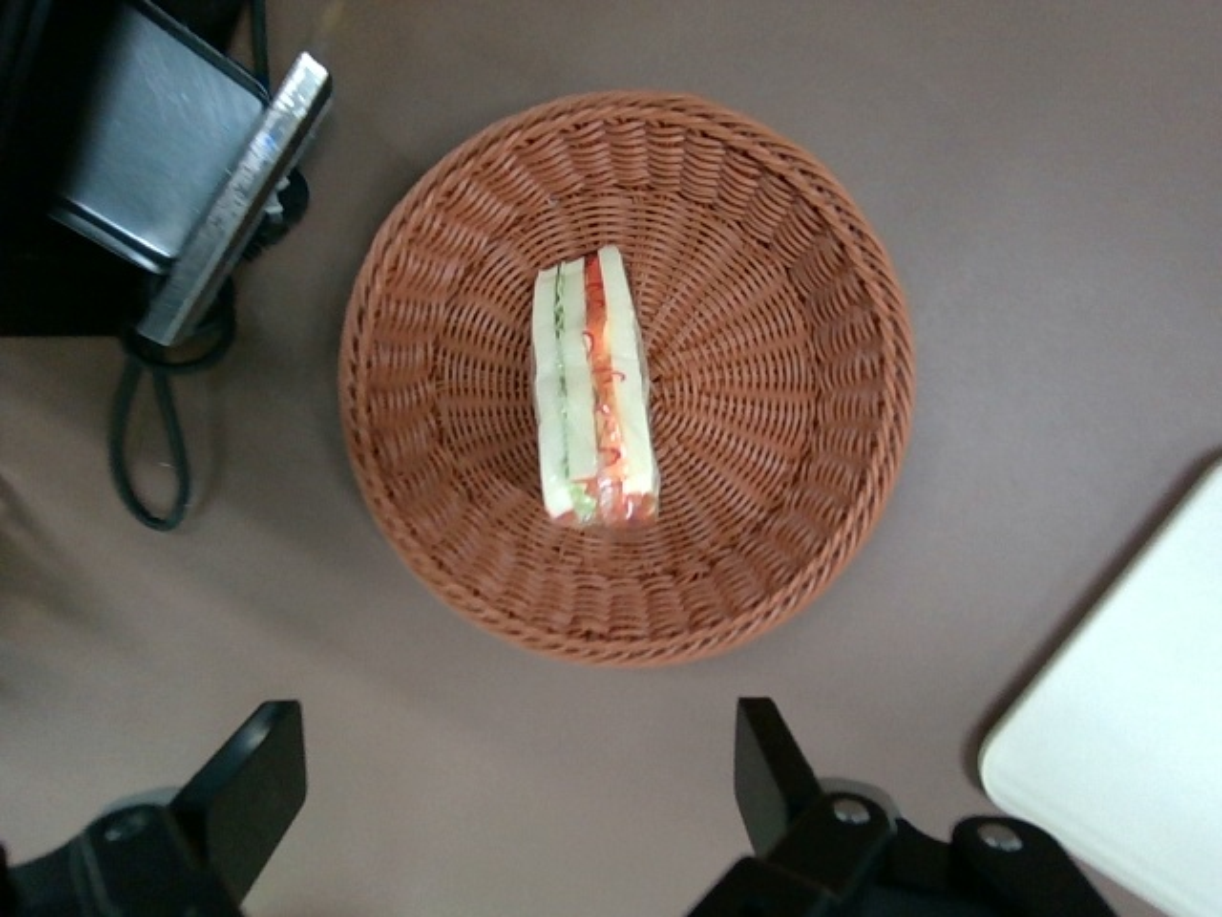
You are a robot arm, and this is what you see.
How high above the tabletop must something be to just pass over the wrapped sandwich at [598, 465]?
5.1 inches.
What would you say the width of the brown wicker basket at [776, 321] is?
11.4 inches.
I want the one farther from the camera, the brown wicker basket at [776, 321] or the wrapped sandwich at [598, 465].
The brown wicker basket.
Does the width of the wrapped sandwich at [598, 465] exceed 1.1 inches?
Yes.
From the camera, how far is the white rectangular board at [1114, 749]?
18.0 inches.
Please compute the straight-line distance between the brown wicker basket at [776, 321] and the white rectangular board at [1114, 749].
13.4 inches.
